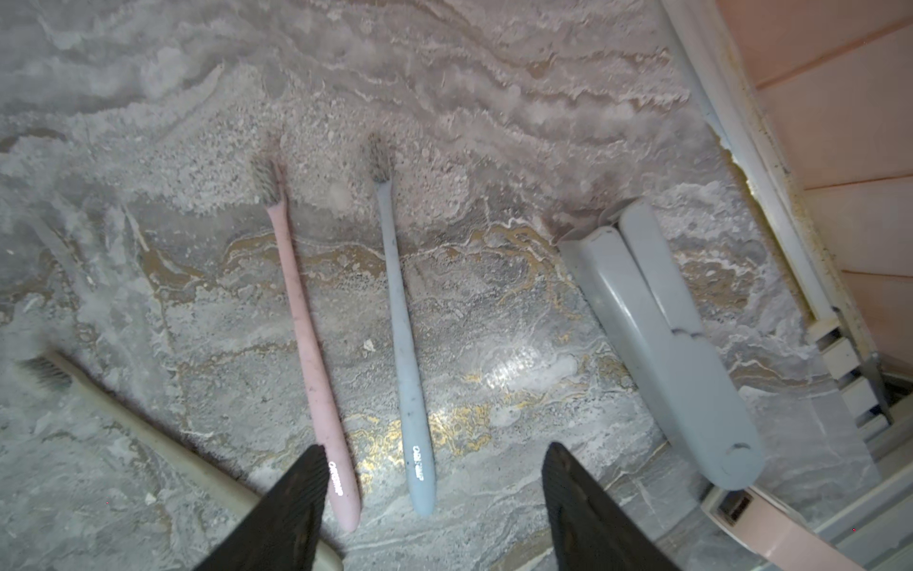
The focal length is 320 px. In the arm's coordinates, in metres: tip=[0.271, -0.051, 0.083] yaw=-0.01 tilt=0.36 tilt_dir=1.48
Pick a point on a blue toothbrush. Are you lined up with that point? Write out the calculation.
Blue toothbrush: at (405, 335)
Spot straight below the gripper: (436, 366)
Gap right in the image ≈ -0.016 m
Gap up in the image ≈ 0.018 m
Image right, in the arm's axes = (cos(yaw), sin(yaw)) = (cos(-0.01), sin(-0.01)) = (1.000, -0.010)
Image up, in the arm's axes = (-sin(yaw), cos(yaw)) = (0.010, 1.000)
Move = gap right × image right + gap up × image up = -0.016 × (1.000, -0.010) + 0.018 × (0.010, 1.000) = (-0.016, 0.018) m
Goal = tip + move = (0.271, -0.051) + (-0.016, 0.018) = (0.255, -0.033) m
Length of the move = √((-0.016)² + 0.018²) = 0.024 m
Lined up (within 0.02 m)? 0.024 ≥ 0.02, so no
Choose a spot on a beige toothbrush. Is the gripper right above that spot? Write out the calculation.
Beige toothbrush: at (148, 435)
Spot straight below the gripper: (436, 366)
Gap right in the image ≈ -0.147 m
Gap up in the image ≈ -0.030 m
Image right, in the arm's axes = (cos(yaw), sin(yaw)) = (cos(-0.01), sin(-0.01)) = (1.000, -0.010)
Image up, in the arm's axes = (-sin(yaw), cos(yaw)) = (0.010, 1.000)
Move = gap right × image right + gap up × image up = -0.147 × (1.000, -0.010) + (-0.030) × (0.010, 1.000) = (-0.147, -0.029) m
Goal = tip + move = (0.271, -0.051) + (-0.147, -0.029) = (0.124, -0.080) m
Length of the move = √((-0.147)² + (-0.029)²) = 0.150 m
Lined up (within 0.02 m)? 0.150 ≥ 0.02, so no
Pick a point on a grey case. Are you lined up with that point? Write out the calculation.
Grey case: at (662, 335)
Spot straight below the gripper: (436, 366)
Gap right in the image ≈ 0.107 m
Gap up in the image ≈ 0.022 m
Image right, in the arm's axes = (cos(yaw), sin(yaw)) = (cos(-0.01), sin(-0.01)) = (1.000, -0.010)
Image up, in the arm's axes = (-sin(yaw), cos(yaw)) = (0.010, 1.000)
Move = gap right × image right + gap up × image up = 0.107 × (1.000, -0.010) + 0.022 × (0.010, 1.000) = (0.107, 0.021) m
Goal = tip + move = (0.271, -0.051) + (0.107, 0.021) = (0.378, -0.030) m
Length of the move = √(0.107² + 0.021²) = 0.109 m
Lined up (within 0.02 m)? 0.109 ≥ 0.02, so no
